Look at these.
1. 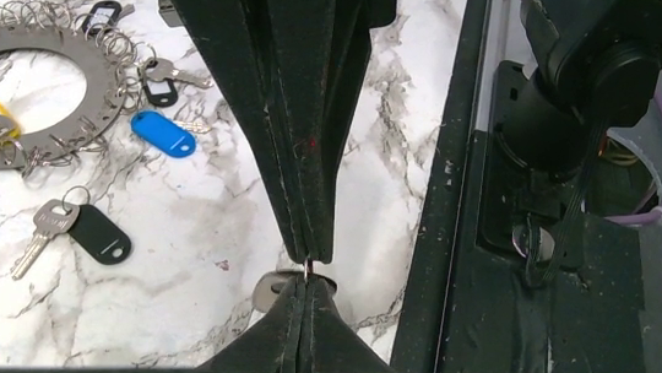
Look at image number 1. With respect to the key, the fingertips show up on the right side of the frame.
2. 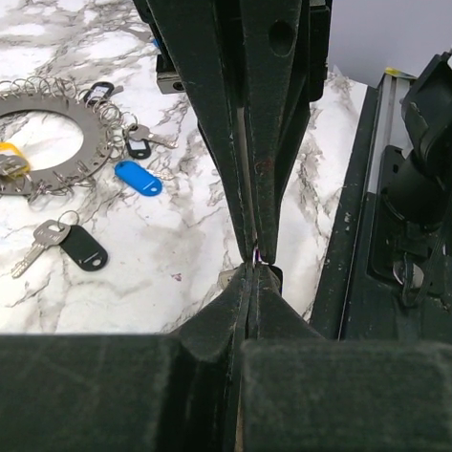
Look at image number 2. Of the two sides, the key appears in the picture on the left.
